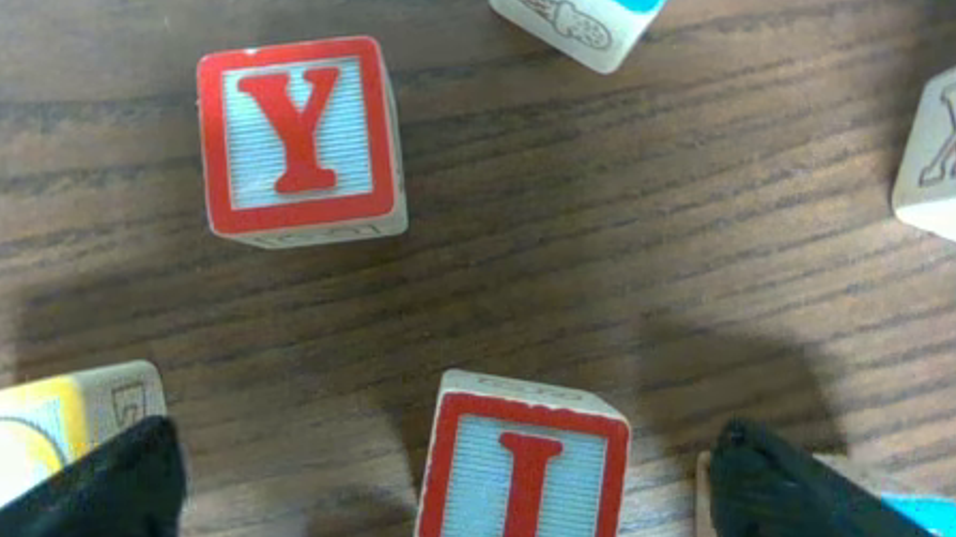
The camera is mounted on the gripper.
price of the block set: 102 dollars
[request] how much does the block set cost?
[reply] 102 dollars
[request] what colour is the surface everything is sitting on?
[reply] it's dark brown with a wood grain.
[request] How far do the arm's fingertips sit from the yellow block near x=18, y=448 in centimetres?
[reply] 6.5 cm.
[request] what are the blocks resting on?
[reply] the blocks are on a wooden surface.
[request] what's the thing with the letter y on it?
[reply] a toy letter block
